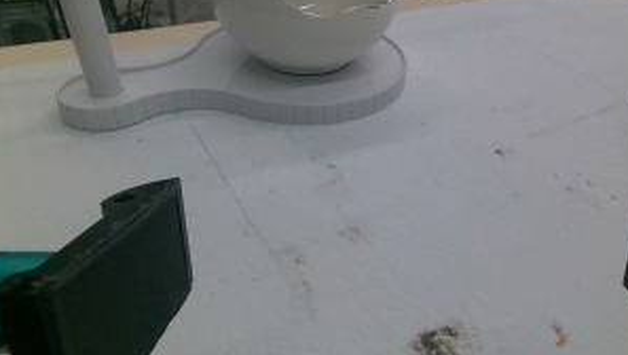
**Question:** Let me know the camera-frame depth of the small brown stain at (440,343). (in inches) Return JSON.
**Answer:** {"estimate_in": 7.4}

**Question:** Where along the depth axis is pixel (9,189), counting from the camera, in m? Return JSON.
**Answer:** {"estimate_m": 0.257}

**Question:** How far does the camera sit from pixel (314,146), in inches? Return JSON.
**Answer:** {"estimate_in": 11.7}

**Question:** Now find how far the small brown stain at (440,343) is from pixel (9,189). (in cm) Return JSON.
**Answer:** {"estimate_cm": 23.2}

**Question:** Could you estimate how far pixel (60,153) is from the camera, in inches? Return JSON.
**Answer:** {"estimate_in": 11.1}

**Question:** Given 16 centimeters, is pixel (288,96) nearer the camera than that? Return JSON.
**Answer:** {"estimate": false}

